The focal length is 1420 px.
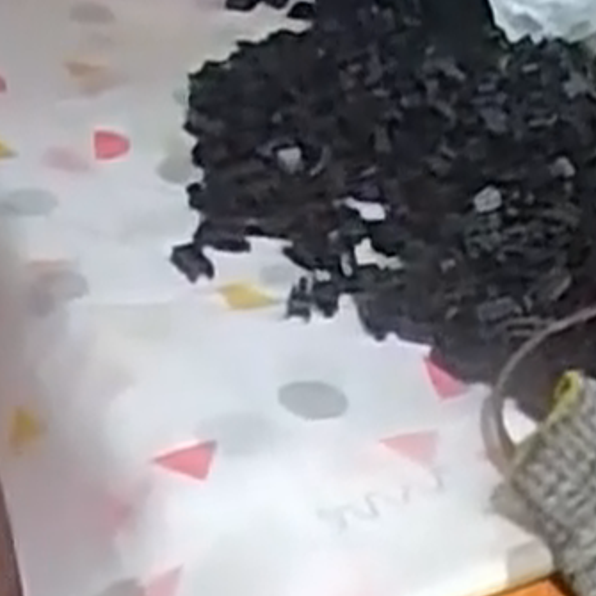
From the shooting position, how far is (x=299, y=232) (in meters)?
0.77

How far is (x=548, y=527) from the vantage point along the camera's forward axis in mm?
557

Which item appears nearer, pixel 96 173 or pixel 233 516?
pixel 233 516

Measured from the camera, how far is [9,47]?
93.0 cm

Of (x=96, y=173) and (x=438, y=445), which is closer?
(x=438, y=445)

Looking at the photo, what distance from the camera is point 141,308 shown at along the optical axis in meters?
0.70

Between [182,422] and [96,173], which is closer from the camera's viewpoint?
[182,422]

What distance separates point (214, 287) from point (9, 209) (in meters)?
0.12

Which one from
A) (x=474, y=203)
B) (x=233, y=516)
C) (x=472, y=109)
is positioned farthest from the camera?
(x=472, y=109)

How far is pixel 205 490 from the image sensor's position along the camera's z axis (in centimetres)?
58.8

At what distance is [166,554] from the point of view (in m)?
0.56

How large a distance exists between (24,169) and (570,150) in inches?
12.49

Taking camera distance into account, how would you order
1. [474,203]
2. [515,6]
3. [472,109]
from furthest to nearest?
[515,6] → [472,109] → [474,203]

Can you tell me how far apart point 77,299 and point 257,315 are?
86mm

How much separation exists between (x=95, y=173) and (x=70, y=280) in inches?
4.55

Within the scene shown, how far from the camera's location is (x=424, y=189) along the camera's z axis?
81.2 centimetres

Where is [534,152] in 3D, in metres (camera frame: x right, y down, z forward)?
(0.141, -0.087, 0.843)

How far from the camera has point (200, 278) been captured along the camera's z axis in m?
0.72

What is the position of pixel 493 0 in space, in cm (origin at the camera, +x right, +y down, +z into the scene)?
(13.4, -20.4, 96.6)

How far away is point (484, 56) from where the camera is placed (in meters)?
0.91

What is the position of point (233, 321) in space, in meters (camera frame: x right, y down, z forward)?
(-0.030, 0.011, 0.686)

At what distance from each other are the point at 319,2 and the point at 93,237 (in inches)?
14.83

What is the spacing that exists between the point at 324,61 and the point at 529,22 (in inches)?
6.29
